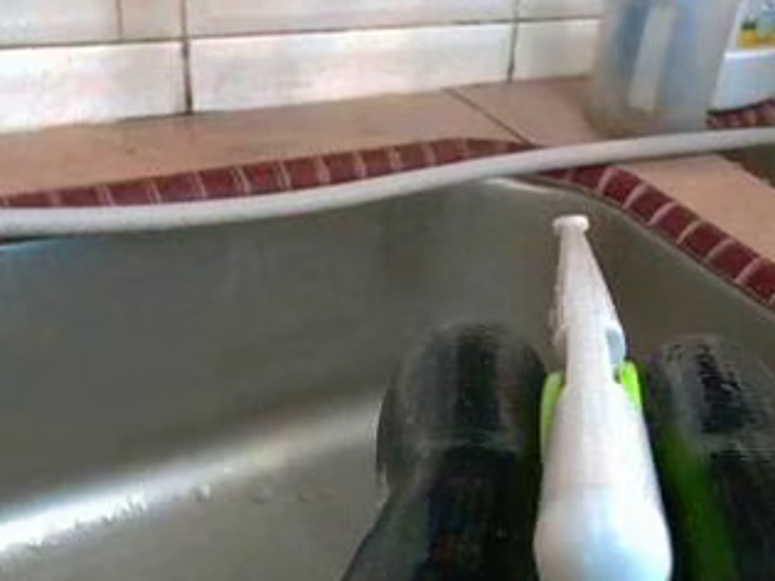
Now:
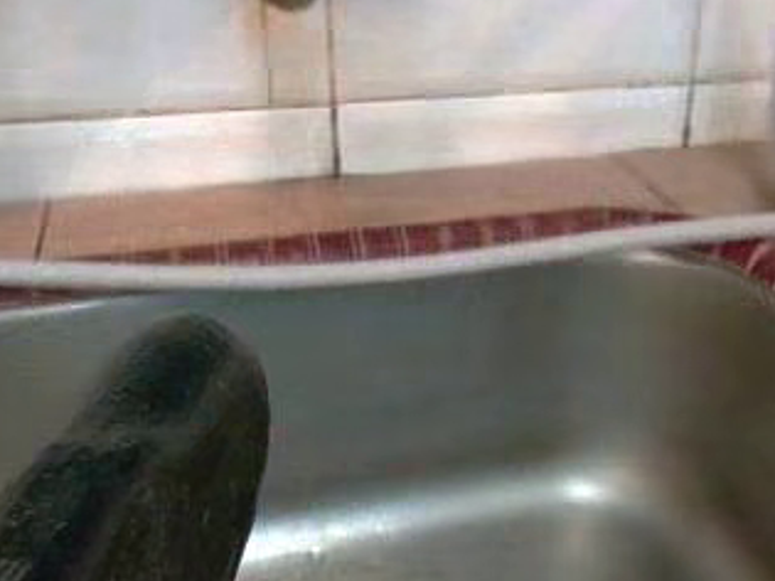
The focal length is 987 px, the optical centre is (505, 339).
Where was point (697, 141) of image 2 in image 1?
[520, 76]
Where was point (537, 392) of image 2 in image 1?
[406, 317]
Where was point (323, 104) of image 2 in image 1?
[174, 39]
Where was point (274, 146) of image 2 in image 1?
[124, 83]
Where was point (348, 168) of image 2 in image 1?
[200, 105]
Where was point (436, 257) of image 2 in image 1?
[319, 190]
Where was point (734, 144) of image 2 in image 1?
[554, 78]
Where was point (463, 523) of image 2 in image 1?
[342, 448]
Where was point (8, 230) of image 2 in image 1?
out of view
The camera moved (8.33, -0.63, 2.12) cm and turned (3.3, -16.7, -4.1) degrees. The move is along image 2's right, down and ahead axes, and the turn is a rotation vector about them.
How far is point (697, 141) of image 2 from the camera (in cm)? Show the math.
In image 1: (520, 76)
Lens distortion: small
With the camera's turn undone = (520, 76) rotated by (-3.3, 16.7, 4.1) degrees = (833, 137)
Parallax in x = 833 - 697 = 136 px
Pixels from centre = 833 - 505 = 328 px
Depth = (focal length × move right - pixels from centre × move ahead) / parallax = (987 × 8.33 - 328 × 2.12) / 136 = (8221.71 - 695.36) / 136 = 7526.35 / 136 = 55.3 cm
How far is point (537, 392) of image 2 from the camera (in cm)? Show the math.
In image 1: (406, 317)
Lens distortion: small
With the camera's turn undone = (406, 317) rotated by (-3.3, 16.7, 4.1) degrees = (696, 378)
Parallax in x = 696 - 537 = 159 px
Pixels from centre = 696 - 505 = 191 px
Depth = (focal length × move right - pixels from centre × move ahead) / parallax = (987 × 8.33 - 191 × 2.12) / 159 = (8221.71 - 404.92) / 159 = 7816.79 / 159 = 49.2 cm
